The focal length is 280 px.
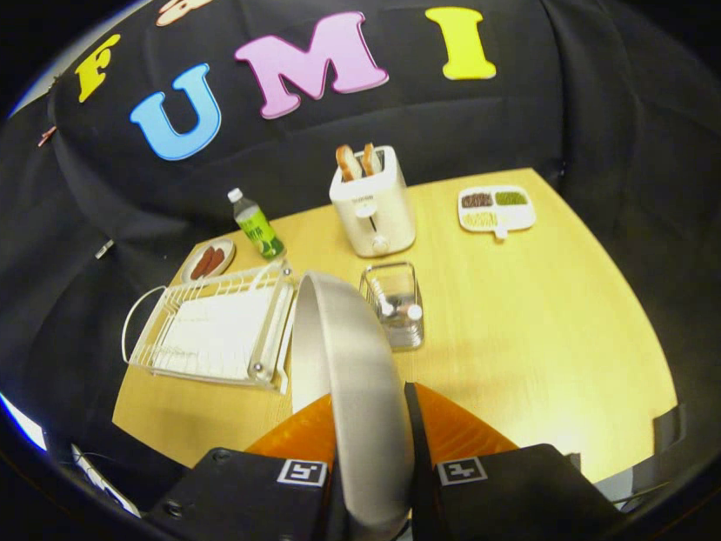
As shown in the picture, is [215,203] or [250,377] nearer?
[250,377]

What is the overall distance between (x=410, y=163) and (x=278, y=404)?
0.73 meters

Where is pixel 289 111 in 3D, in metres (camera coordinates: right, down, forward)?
(-0.195, -0.471, 0.617)

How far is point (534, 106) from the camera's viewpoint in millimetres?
574

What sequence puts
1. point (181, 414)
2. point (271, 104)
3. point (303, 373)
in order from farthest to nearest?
point (271, 104), point (181, 414), point (303, 373)

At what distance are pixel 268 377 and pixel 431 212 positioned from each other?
473 millimetres

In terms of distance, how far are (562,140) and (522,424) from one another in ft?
3.02

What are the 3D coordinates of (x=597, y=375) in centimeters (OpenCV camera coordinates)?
(28.4, 14.7, 23.1)

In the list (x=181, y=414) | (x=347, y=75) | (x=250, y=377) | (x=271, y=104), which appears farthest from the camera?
(x=271, y=104)

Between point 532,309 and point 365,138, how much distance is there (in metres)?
0.62

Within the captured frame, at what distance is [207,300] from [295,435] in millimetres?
604

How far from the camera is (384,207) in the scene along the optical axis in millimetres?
446

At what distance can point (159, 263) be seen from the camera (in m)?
0.99

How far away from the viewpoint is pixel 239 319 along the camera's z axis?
1.667ft

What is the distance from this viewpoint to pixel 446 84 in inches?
21.99

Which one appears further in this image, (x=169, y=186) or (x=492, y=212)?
(x=169, y=186)

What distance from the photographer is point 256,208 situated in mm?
563

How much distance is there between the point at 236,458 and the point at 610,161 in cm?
97.8

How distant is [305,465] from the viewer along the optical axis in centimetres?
6.4

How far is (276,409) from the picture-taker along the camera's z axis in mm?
361

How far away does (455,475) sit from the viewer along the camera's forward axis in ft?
0.19

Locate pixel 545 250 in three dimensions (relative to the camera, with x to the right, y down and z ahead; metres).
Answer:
(0.307, -0.039, 0.402)

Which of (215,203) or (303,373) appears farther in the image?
(215,203)
